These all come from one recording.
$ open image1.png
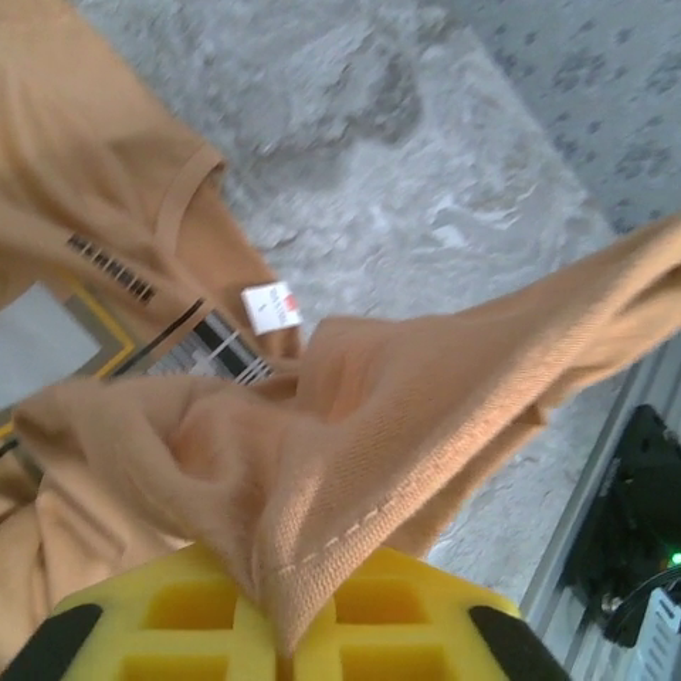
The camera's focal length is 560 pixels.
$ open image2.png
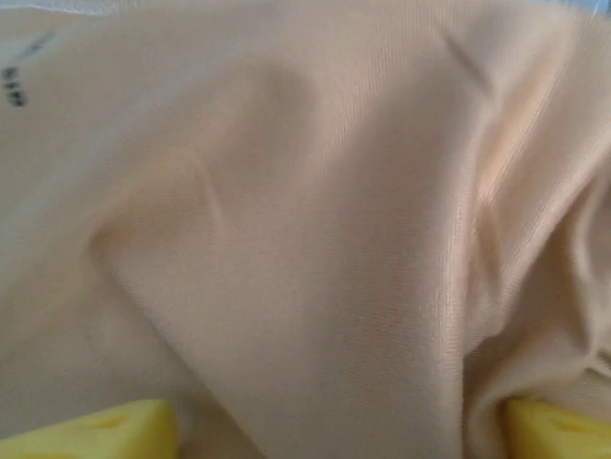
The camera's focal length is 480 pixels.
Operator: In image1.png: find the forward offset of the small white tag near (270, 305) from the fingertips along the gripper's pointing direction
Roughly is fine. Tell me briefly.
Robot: That'd be 22 centimetres.
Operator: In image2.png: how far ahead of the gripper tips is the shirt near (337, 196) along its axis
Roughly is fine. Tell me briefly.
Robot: 1 centimetre along the approach axis.
